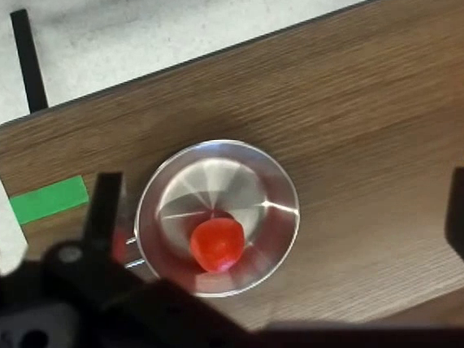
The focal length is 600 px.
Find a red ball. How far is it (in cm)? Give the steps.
Location: (217, 238)
Opposite edges: (190, 245), (244, 245)
Apparent size = 244 - 190 = 54 px
Real size ≈ 4.7 cm
Distance = focal length × real size / apparent size = 600 × 4.7 / 54 = 52.2 cm
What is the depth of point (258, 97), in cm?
50.0
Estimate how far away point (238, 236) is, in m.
0.515
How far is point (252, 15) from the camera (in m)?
1.186
